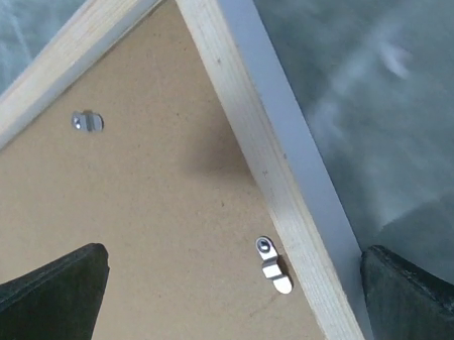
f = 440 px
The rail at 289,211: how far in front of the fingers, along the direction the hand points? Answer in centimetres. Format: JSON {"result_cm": 1.0}
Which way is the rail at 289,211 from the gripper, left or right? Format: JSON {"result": "right"}
